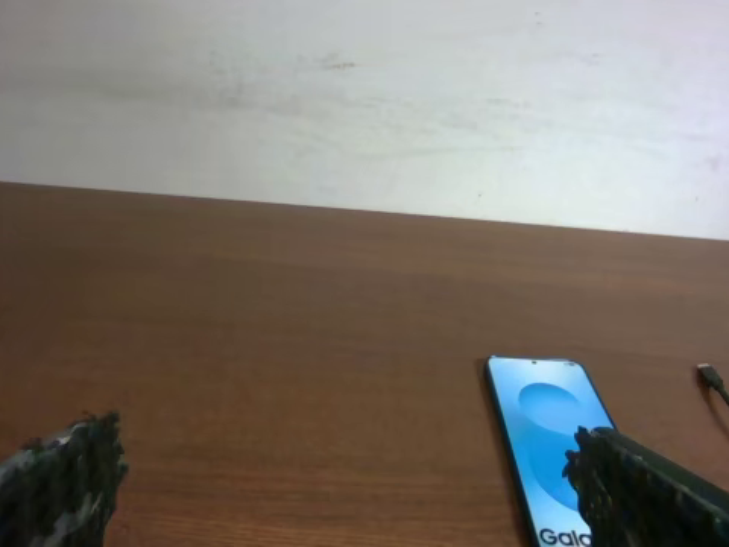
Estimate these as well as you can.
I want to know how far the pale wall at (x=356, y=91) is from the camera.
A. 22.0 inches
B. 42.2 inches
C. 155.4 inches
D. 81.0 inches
A.
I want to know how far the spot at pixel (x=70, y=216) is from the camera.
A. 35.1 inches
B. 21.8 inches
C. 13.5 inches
B.
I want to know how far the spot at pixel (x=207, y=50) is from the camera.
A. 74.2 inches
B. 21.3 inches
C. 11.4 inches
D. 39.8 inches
B.
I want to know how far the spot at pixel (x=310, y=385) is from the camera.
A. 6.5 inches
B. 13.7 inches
B.
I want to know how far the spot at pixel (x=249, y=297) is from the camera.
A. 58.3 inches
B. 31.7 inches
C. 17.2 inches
C.
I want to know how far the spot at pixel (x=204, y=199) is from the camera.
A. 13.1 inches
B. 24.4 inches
B.
